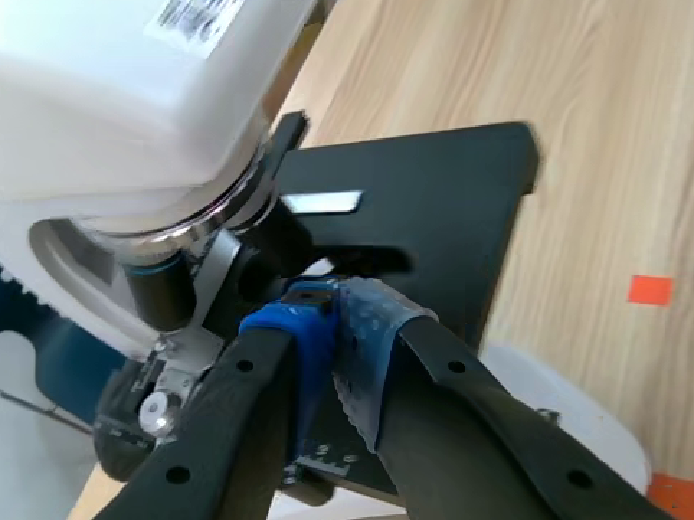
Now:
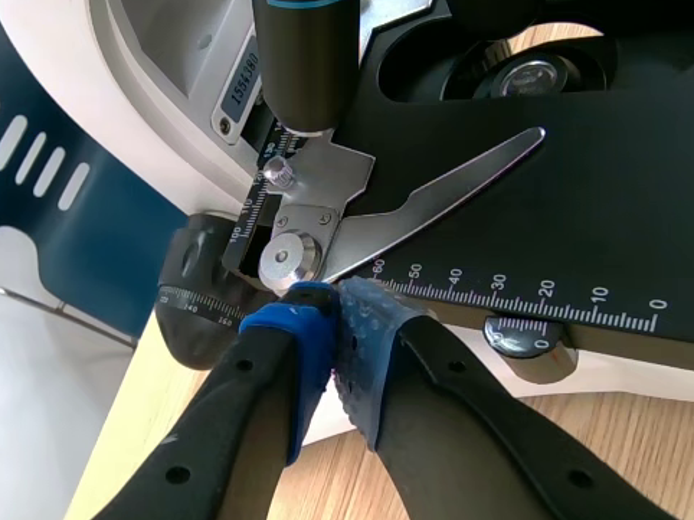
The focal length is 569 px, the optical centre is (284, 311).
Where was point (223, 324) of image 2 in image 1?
[140, 447]
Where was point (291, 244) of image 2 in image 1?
[160, 399]
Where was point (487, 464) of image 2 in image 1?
on the gripper
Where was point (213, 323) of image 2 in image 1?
[133, 445]
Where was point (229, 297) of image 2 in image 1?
hidden
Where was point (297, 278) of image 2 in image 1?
[162, 424]
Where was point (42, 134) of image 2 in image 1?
hidden
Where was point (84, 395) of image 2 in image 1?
[65, 497]
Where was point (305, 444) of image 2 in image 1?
out of view
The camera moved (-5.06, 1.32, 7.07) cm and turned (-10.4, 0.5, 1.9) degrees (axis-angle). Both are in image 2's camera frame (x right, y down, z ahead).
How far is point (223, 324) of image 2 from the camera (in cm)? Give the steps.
In image 1: (140, 447)
Lens distortion: small
With the camera's turn undone = (140, 447) rotated by (10.4, -0.5, -1.9) degrees = (141, 346)
Parallax in x = 141 - 223 = -82 px
Pixels from centre = 141 - 284 = -143 px
Depth = (focal length * move right - pixels from centre * move ahead) / parallax = (569 * (-5.06) - (-143) * 7.07) / (-82) = (-2879.14 - (-1011.01)) / (-82) = -1868.13 / (-82) = 22.8 cm
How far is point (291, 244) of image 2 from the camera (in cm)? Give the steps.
In image 1: (160, 399)
Lens distortion: small
With the camera's turn undone = (160, 399) rotated by (10.4, -0.5, -1.9) degrees = (158, 299)
Parallax in x = 158 - 291 = -133 px
Pixels from centre = 158 - 284 = -126 px
Depth = (focal length * move right - pixels from centre * move ahead) / parallax = (569 * (-5.06) - (-126) * 7.07) / (-133) = (-2879.14 - (-890.82)) / (-133) = -1988.32 / (-133) = 14.9 cm
